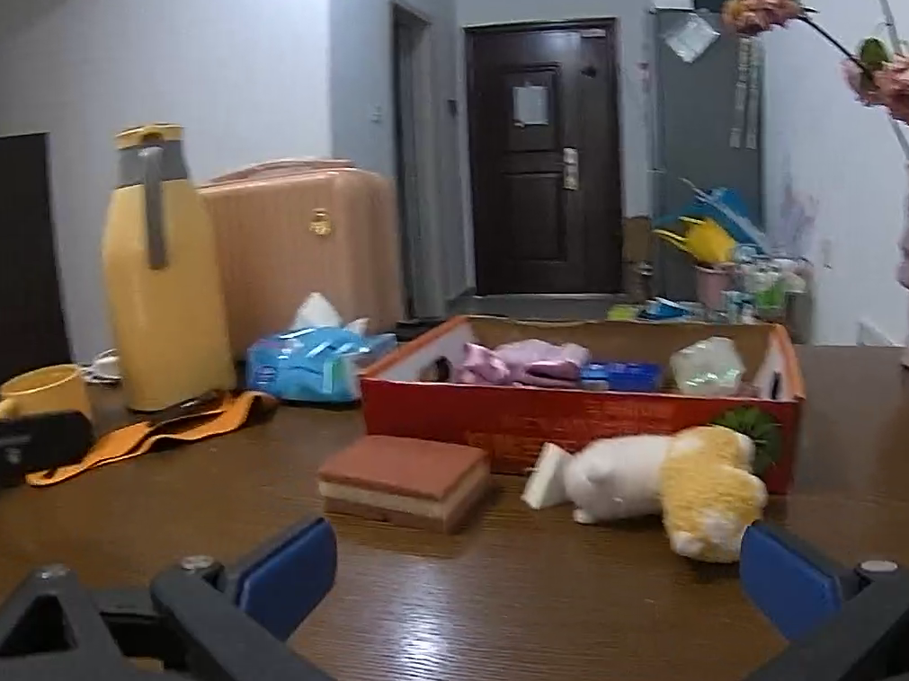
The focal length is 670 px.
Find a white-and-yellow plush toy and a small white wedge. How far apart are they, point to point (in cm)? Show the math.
White-and-yellow plush toy: at (666, 480), depth ≈ 38.2 cm
Small white wedge: at (547, 477), depth ≈ 43.4 cm
Difference in the image plane ≈ 7.0 cm
Depth difference = 43.4 − 38.2 = 5.2 cm
Straight-line distance = √(difference in the image plane² + depth difference²) = √(7.0² + 5.2²) = 8.7 cm
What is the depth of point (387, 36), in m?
3.344
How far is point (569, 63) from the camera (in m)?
4.552
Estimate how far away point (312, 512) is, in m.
0.435
